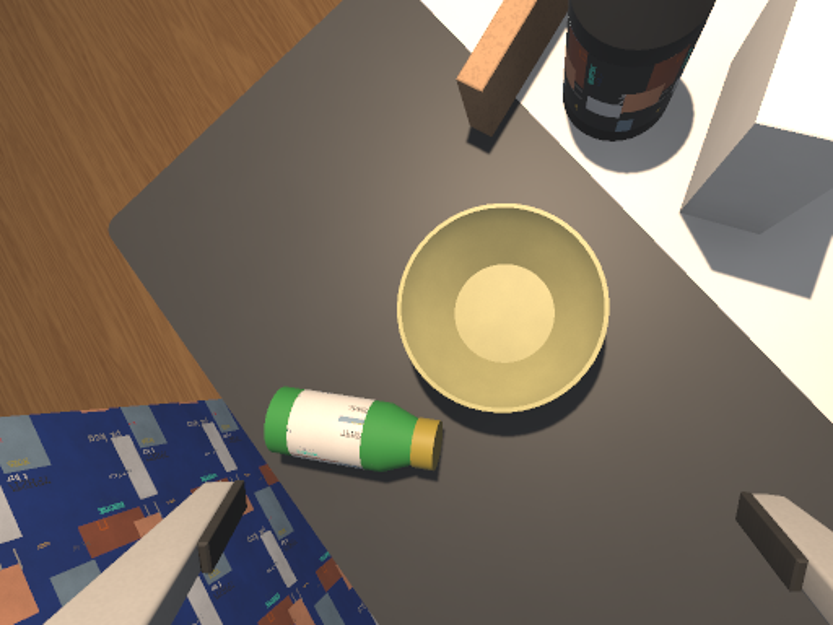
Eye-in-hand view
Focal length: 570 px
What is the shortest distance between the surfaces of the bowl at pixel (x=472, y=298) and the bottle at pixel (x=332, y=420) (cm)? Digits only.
2.4
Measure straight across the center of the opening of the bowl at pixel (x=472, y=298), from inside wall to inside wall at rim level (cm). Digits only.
11.4
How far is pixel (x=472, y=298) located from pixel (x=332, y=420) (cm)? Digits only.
11.6
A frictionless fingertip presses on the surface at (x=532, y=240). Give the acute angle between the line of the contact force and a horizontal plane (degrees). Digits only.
34
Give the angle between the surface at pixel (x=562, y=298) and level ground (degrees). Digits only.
52
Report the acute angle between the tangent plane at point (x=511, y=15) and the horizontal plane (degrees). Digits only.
0
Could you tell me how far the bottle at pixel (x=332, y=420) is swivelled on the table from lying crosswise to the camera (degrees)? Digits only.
8
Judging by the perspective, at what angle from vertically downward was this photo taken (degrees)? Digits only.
14
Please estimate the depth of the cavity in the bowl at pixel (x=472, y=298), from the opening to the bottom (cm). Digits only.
3.9
